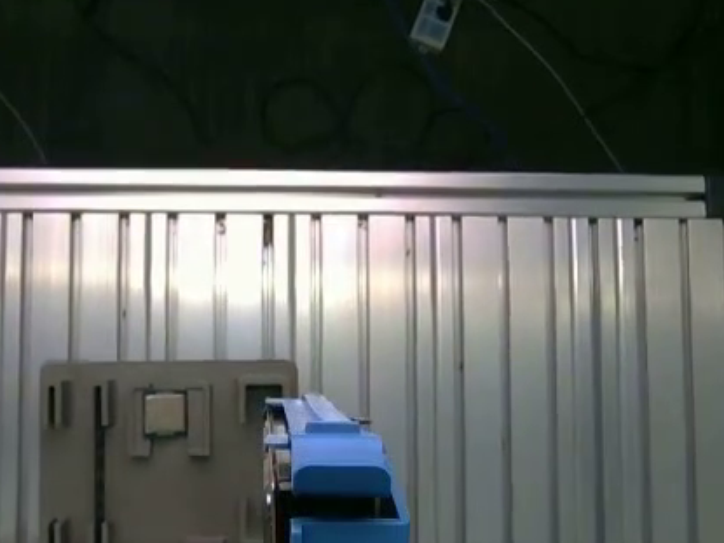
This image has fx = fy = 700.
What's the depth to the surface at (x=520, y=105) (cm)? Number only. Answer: 153.0
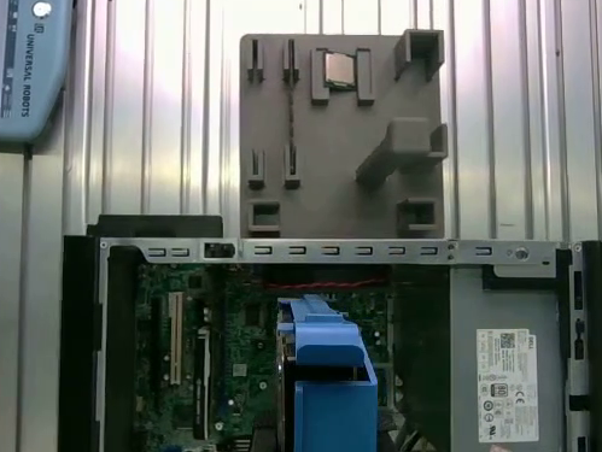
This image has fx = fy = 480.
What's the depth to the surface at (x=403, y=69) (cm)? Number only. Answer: 49.2
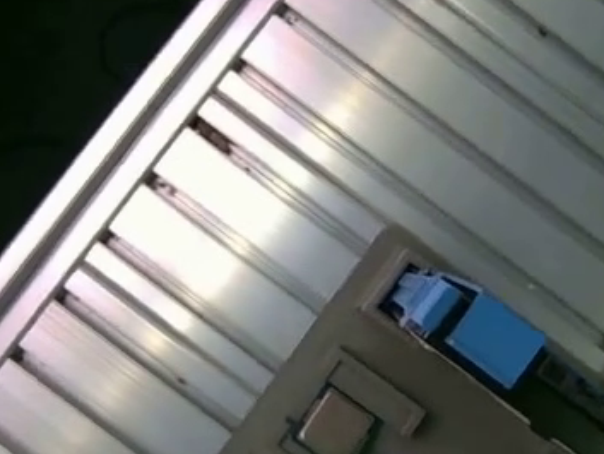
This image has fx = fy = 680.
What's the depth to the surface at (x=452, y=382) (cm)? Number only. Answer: 36.1
